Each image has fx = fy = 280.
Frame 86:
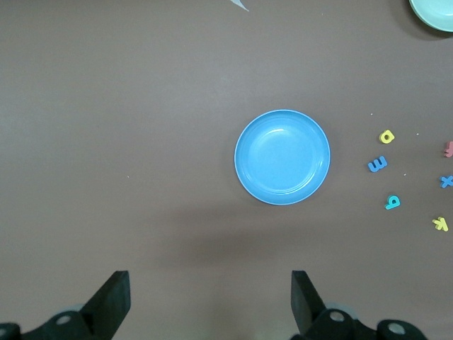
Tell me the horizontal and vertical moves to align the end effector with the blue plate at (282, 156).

12.4 centimeters right / 6.0 centimeters up

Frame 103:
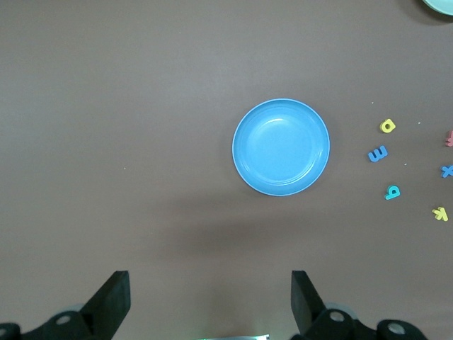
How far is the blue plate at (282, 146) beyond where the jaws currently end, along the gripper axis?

41.5 centimeters

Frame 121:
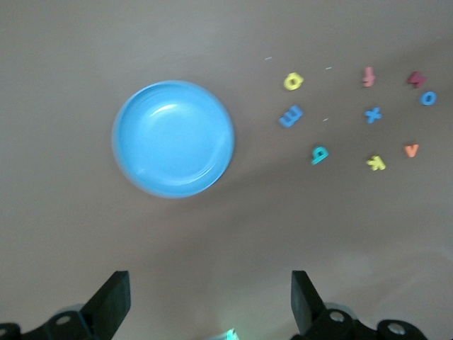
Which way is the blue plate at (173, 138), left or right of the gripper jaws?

left

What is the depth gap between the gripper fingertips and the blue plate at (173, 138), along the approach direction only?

32.6 centimeters

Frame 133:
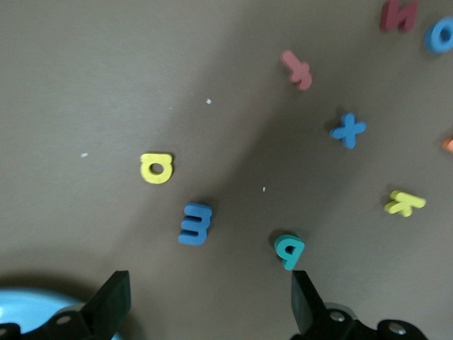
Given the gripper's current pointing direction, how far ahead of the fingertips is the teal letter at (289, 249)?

9.5 centimeters

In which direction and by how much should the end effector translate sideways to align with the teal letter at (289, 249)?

6.8 centimeters right

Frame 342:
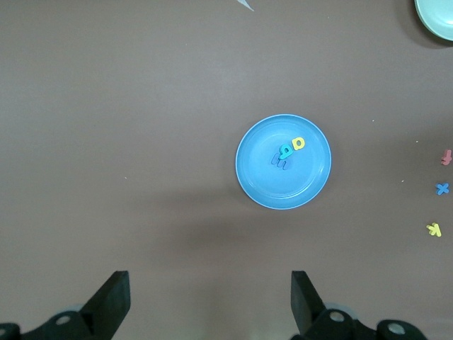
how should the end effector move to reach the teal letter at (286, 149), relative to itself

13.0 centimeters right / 7.5 centimeters up / 41.7 centimeters forward

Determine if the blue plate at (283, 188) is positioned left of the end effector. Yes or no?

no

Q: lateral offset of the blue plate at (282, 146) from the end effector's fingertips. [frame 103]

12.0 centimeters right

